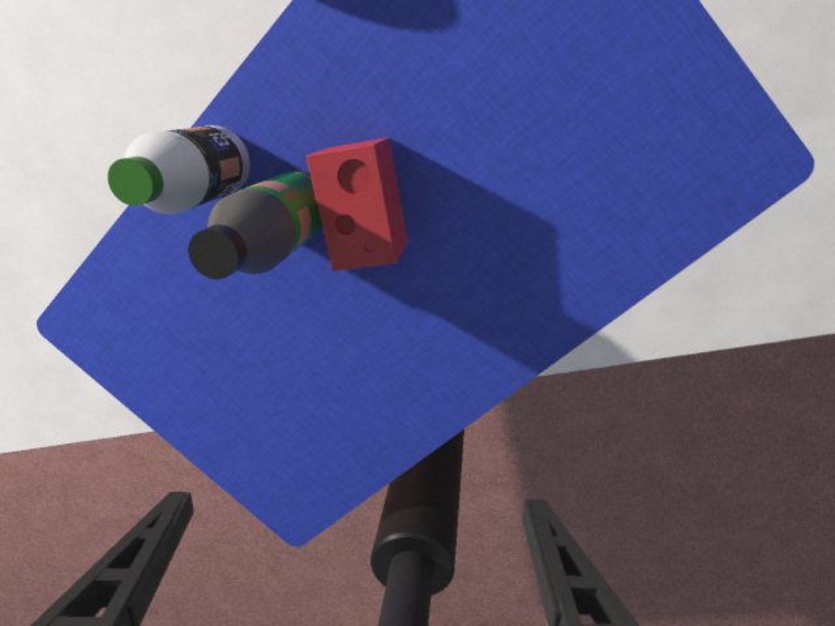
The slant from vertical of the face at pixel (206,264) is 90°.
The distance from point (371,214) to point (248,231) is 9.8 cm.
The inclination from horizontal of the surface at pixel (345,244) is 0°.
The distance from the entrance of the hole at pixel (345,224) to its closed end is 0.5 cm.
